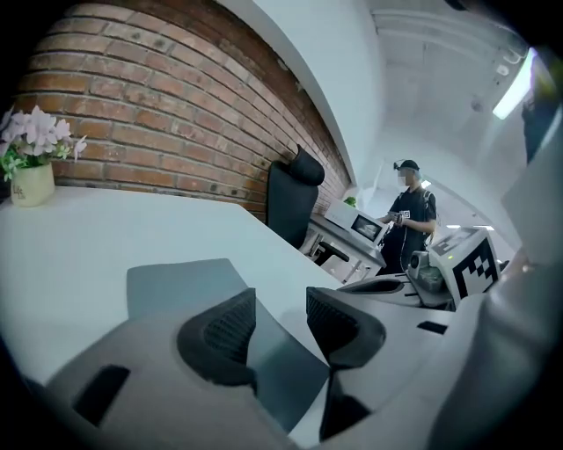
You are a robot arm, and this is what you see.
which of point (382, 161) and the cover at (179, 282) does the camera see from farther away That's point (382, 161).
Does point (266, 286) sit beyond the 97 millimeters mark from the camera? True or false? true
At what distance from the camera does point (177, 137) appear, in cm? 32.2 centimeters from the camera.
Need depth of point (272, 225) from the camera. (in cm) Looks like 68.2 centimeters.
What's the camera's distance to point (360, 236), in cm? That's 118.6 centimeters.
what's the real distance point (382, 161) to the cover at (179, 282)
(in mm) Just about 2732 millimeters.
